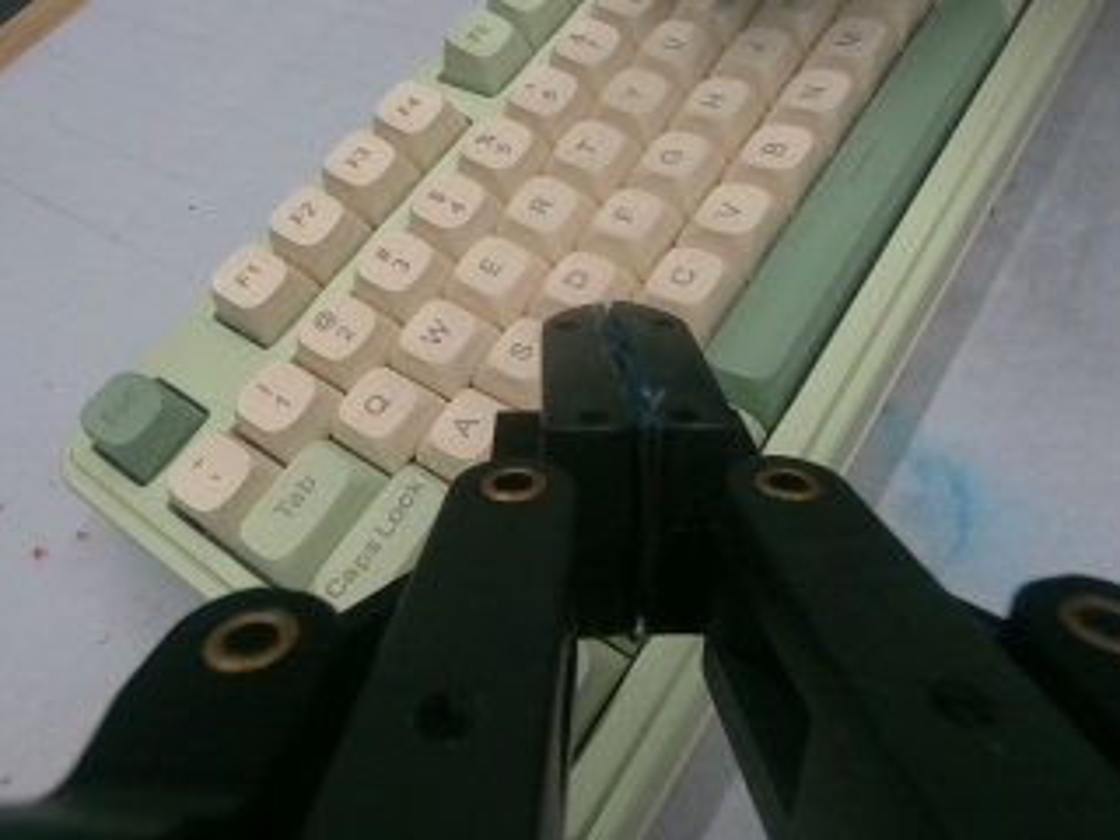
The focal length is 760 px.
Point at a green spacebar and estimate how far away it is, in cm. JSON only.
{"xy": [848, 218], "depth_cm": 14.8}
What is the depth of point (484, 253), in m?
0.161
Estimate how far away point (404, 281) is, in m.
0.159
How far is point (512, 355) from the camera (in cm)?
14.6
